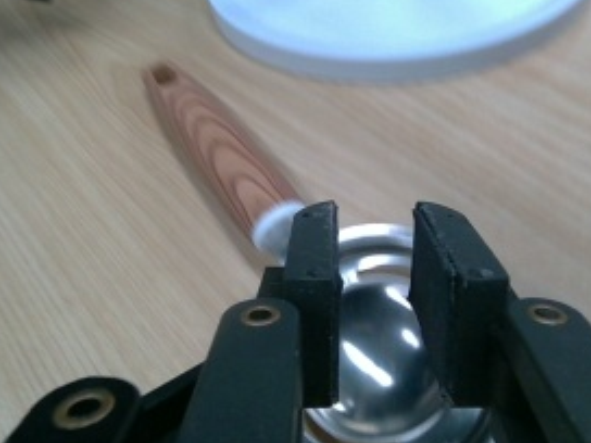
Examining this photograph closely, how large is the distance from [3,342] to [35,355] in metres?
0.014

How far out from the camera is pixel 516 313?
2.69 inches

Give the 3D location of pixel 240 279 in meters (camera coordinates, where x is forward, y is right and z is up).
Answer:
(0.154, -0.017, -0.019)

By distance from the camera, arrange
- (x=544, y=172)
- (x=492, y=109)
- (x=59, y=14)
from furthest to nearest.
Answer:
(x=59, y=14), (x=492, y=109), (x=544, y=172)

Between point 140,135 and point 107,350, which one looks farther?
point 140,135

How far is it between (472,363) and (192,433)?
47 mm

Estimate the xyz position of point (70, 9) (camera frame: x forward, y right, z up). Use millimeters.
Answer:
(293, -130, 124)

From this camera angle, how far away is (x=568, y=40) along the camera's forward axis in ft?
0.647

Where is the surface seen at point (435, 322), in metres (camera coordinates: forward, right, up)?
(0.082, 0.025, -0.018)

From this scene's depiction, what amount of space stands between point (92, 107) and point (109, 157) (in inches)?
1.55

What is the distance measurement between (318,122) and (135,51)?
0.384 ft

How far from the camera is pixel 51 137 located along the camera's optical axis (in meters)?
0.219

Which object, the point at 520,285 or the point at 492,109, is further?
the point at 492,109

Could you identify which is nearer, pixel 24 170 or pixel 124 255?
pixel 124 255

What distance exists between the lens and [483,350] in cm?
7.4

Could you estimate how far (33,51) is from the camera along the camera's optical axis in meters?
0.269

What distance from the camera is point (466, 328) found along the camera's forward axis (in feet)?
0.242

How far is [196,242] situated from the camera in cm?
16.8

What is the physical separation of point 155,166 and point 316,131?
0.065 m

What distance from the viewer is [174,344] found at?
0.145 metres

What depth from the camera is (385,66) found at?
0.195 meters

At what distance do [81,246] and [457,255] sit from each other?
0.465ft

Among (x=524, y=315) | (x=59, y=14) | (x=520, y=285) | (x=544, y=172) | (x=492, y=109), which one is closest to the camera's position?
(x=524, y=315)
